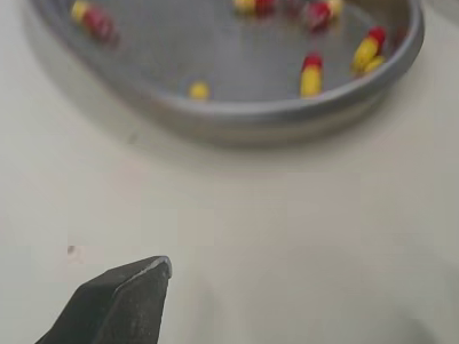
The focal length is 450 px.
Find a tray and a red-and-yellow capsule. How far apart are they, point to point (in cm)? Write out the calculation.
Tray: at (184, 38), depth ≈ 16.8 cm
Red-and-yellow capsule: at (372, 44), depth ≈ 16.1 cm
Offset in the image plane ≈ 6.9 cm
Depth offset = 16.8 − 16.1 = 0.7 cm
Total distance = √(offset in the image plane² + depth offset²) = √(6.9² + 0.7²) = 6.9 cm
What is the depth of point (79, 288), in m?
0.075
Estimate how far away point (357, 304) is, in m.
0.120
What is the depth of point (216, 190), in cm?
13.5
